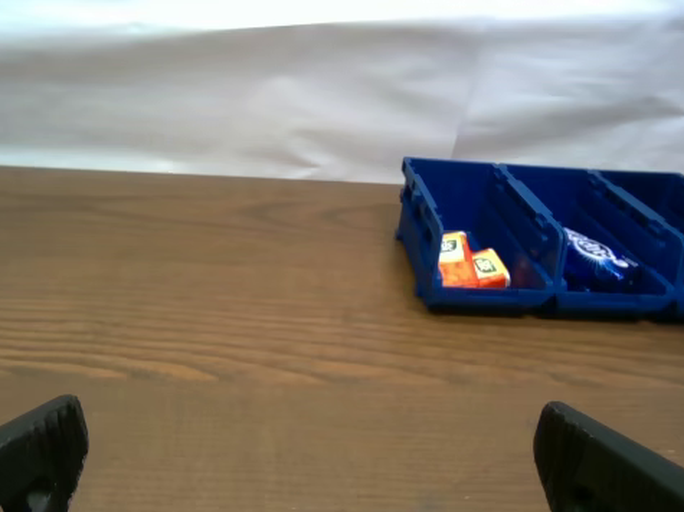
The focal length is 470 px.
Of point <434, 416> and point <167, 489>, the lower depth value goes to point <167, 489>.
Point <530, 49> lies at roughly 545 millimetres from the camera.
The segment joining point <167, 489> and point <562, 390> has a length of 273 millimetres.
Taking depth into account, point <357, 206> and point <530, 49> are 261 millimetres apart.
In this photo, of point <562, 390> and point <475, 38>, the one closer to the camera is point <562, 390>.
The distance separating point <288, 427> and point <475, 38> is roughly 462 millimetres.
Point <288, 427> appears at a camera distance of 290 millimetres.
